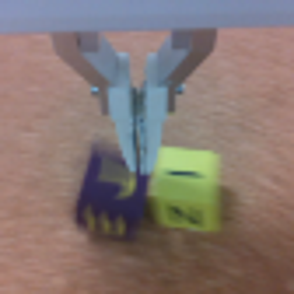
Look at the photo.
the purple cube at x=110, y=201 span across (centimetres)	3.3
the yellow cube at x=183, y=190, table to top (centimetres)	3.9
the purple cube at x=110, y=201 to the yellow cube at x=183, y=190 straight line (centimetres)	4.0
